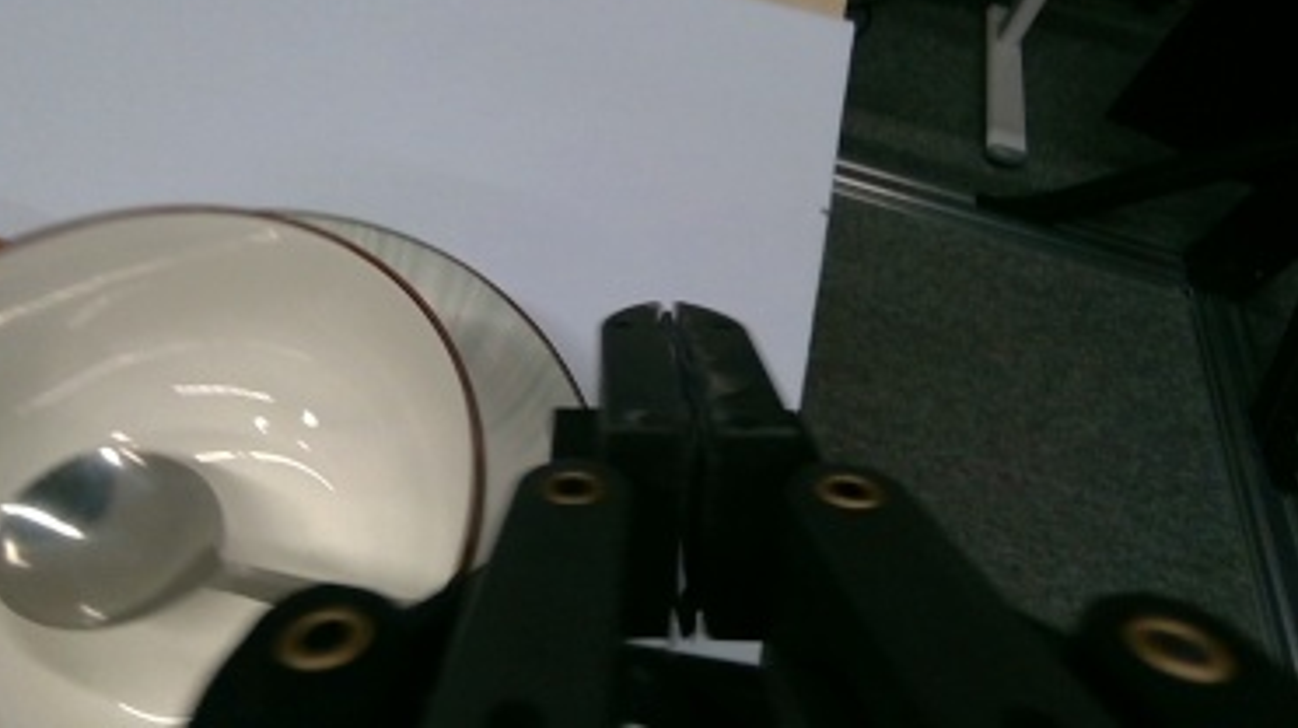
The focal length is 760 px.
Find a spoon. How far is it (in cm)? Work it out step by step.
Position in the image: (103, 540)
Edge pixels: (130, 452), (154, 607)
Apparent span = √((154 - 130)² + (607 - 452)²) = 157 px
Real span ≈ 3.0 cm
Depth = focal length × real span / apparent span = 760 × 3.0 / 157 = 14.5 cm
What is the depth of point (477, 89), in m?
0.296
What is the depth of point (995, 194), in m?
1.314
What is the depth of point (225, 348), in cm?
15.7
